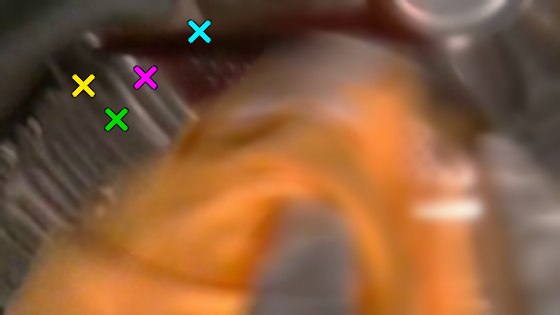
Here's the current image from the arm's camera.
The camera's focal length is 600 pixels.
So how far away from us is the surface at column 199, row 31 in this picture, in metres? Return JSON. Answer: {"result_m": 0.487}
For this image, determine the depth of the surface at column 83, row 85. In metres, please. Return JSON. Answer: {"result_m": 0.499}
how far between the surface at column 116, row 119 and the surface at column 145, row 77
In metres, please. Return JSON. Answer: {"result_m": 0.041}
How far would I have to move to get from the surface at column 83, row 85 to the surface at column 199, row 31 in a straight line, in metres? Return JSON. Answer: {"result_m": 0.100}
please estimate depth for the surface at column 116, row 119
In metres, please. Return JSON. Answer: {"result_m": 0.502}
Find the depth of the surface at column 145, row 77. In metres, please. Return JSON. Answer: {"result_m": 0.500}
